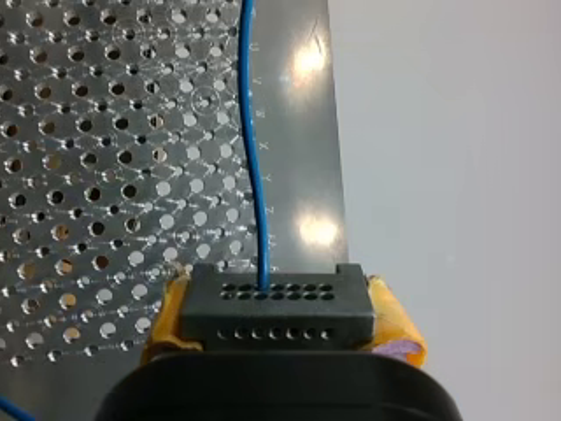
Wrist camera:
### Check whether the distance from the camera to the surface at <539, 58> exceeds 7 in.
yes

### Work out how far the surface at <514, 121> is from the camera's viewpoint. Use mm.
Maybe 389 mm.

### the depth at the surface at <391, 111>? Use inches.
The surface at <391, 111> sits about 14.4 in away.

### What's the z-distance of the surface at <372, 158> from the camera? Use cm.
Depth: 36.1 cm.

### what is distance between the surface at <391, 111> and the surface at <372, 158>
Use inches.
Best guess: 1.4 in.

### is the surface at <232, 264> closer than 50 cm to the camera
yes

